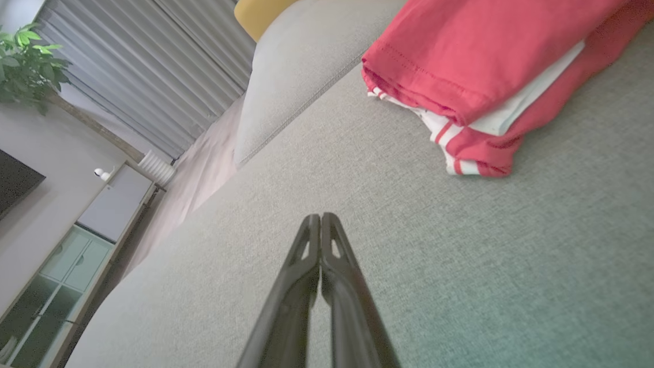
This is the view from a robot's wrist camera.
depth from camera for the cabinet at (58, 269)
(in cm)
174

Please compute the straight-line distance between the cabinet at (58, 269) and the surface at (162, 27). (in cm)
273

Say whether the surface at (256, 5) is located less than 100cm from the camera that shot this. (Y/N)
N

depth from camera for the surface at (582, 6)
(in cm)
15

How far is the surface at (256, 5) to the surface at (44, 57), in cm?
213

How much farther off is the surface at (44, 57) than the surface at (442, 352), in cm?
246

